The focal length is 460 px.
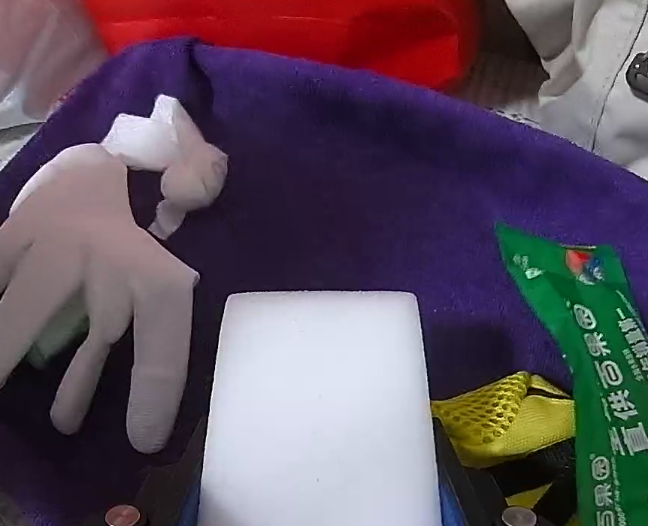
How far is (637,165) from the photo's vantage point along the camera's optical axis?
151 mm

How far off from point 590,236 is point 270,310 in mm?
127

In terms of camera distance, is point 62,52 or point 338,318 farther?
point 62,52

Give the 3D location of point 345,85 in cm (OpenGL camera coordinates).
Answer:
(0.9, 7.8, -19.2)

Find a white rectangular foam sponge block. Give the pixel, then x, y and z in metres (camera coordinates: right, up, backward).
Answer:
(319, 439), at (-0.001, -0.036, -0.090)

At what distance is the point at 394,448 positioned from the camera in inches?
3.48

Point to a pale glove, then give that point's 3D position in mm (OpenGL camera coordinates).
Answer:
(86,266), at (-85, 0, -151)

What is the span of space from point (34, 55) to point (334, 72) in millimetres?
210

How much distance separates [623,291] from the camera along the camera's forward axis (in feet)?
0.466

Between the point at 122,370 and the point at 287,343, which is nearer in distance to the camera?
the point at 287,343

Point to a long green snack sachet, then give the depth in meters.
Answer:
[613,394], 0.104 meters

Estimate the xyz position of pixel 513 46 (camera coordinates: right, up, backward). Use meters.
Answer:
(0.110, 0.129, -0.234)

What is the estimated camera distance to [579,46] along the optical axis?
0.497 ft

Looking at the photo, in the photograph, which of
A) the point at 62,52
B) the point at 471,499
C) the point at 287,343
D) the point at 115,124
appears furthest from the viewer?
the point at 62,52

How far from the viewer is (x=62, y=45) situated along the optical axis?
0.835 ft

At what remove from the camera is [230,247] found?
0.612ft

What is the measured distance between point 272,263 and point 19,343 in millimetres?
102

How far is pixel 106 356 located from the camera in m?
0.150

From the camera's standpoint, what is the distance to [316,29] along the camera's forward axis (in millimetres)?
200

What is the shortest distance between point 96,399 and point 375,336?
0.363 ft
